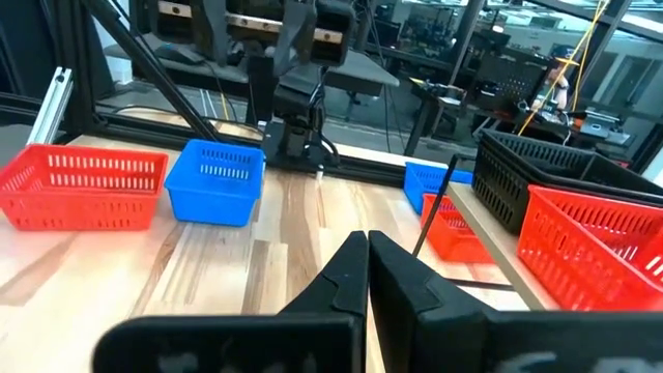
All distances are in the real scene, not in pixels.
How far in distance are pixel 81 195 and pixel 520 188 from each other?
43.2cm

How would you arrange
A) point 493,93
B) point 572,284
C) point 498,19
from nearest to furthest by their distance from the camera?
1. point 572,284
2. point 493,93
3. point 498,19

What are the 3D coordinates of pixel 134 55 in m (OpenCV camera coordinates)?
(-0.321, -0.210, 0.525)

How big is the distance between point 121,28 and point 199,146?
216 millimetres

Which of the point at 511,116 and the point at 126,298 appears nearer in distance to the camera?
the point at 126,298

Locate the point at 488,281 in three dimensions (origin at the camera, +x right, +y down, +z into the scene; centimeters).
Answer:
(21.5, 13.2, 47.6)

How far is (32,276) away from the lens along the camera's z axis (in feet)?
1.028

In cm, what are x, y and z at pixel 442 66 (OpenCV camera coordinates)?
(114.9, -132.6, 365.0)

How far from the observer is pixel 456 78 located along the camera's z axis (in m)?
3.719

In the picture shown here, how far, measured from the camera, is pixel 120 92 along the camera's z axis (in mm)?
2753

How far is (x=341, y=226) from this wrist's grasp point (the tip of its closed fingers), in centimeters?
40.6

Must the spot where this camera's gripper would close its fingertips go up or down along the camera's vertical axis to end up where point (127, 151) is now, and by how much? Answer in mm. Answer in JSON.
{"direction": "up", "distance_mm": 67}

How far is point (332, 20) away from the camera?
1.041 ft

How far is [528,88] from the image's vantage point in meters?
2.117

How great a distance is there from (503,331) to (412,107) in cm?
368.6

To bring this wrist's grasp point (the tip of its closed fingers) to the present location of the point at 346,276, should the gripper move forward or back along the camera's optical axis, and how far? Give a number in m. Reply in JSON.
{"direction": "back", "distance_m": 0.037}

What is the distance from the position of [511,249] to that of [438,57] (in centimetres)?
383.2

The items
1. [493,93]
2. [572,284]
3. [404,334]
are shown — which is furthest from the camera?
[493,93]

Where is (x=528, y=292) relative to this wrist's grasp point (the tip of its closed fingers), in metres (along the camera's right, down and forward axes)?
(0.127, 0.056, 0.130)

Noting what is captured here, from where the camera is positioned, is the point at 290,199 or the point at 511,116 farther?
the point at 511,116

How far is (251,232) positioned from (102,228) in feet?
0.553

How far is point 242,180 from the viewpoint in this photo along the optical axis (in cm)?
55.0

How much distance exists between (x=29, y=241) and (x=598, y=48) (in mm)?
4454

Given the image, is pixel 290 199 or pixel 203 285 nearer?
pixel 203 285

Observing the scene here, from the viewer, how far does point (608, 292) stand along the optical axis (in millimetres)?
191

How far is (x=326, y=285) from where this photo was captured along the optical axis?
6.8 cm

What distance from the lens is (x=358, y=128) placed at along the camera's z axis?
3.455 m
